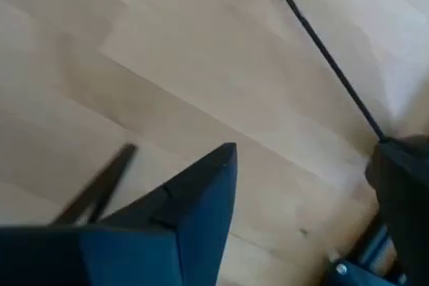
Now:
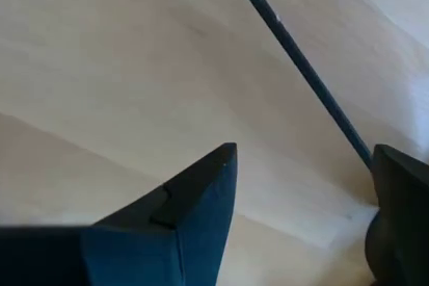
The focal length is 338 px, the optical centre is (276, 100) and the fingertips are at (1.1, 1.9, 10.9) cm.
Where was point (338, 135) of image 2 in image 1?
[345, 104]
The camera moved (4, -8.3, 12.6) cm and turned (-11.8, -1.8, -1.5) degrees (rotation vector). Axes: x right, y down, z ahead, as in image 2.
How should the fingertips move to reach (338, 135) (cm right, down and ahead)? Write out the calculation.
Match in image 1: (345, 104)
Lens distortion: small
Without the rotation = (345, 104) rotated by (11.8, 1.8, 1.5) degrees = (358, 35)
Disparity in y = 35 - 135 = -100 px
Pixels from centre = 35 - 100 = -65 px
Depth = (focal length * move down - pixels from centre * move ahead) / disparity = (338 * (-8.3) - (-65) * 12.6) / (-100) = (-2805.4 - (-819)) / (-100) = -1986.4 / (-100) = 19.9 cm
Right of the camera = (x - centre x) * depth / focal length = (338 - 276) * 19.9 / 338 = 3.7 cm
Down from the camera = (y - centre y) * depth / focal length = (135 - 100) * 19.9 / 338 = 2.1 cm
From the fingertips = (right, down, depth) - fingertips = (3.7, 2.1, 19.9) - (1.1, 1.9, 10.9) = (2.6, 0.2, 9.0) cm
Is that point where the fingertips would close? no
